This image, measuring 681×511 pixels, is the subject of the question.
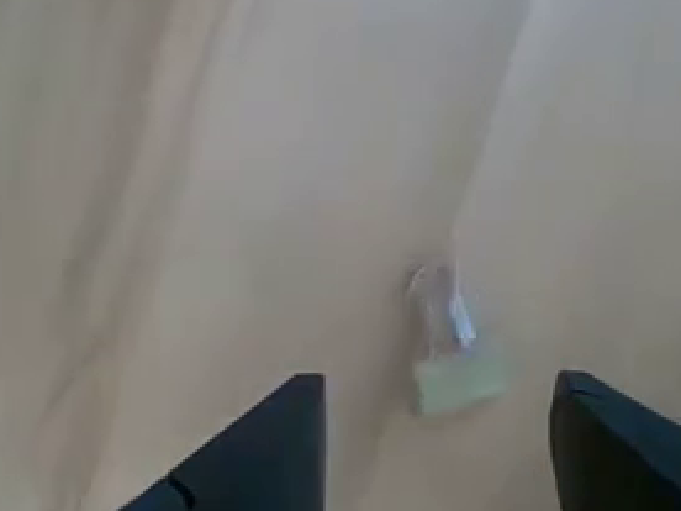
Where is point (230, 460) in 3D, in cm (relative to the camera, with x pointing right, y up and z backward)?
(-1.1, -2.0, -7.8)

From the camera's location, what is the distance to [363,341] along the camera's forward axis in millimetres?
144

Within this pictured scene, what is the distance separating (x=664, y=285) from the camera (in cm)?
14.5

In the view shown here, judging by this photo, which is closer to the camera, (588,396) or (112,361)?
(588,396)

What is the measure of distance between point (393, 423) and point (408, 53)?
0.067 metres

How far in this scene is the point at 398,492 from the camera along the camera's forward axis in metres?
0.142

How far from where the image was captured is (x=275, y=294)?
0.475 ft

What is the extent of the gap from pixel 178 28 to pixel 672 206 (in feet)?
0.314

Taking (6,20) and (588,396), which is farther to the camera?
(6,20)

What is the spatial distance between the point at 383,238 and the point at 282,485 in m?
0.076

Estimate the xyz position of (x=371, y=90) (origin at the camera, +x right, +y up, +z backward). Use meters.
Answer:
(0.006, 0.030, -0.147)

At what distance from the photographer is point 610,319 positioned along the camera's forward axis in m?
0.145

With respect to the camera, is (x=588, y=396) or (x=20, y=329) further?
(x=20, y=329)

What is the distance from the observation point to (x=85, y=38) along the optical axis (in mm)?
148

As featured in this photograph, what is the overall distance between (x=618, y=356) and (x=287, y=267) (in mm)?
62

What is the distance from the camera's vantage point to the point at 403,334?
144 millimetres

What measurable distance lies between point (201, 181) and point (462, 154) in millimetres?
47

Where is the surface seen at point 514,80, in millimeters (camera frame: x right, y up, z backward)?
(32, 32, -147)

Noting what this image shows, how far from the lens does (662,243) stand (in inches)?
5.73

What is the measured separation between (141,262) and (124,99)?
1.16 inches

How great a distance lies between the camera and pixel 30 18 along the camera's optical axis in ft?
0.485
